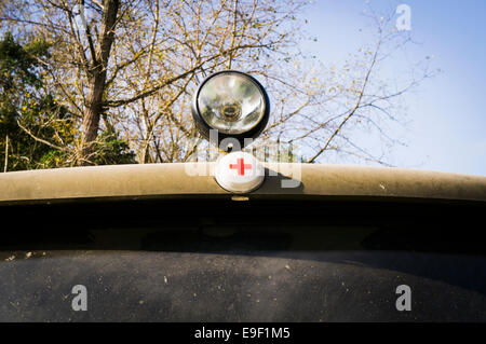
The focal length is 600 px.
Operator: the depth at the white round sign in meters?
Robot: 1.14 metres
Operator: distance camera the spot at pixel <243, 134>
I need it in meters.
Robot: 1.30 metres
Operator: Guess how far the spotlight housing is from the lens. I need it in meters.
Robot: 1.29 metres
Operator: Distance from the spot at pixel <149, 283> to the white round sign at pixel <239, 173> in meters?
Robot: 0.29 metres
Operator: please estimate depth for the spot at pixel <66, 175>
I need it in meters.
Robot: 1.18 metres
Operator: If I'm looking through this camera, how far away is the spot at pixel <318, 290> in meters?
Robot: 1.20 metres
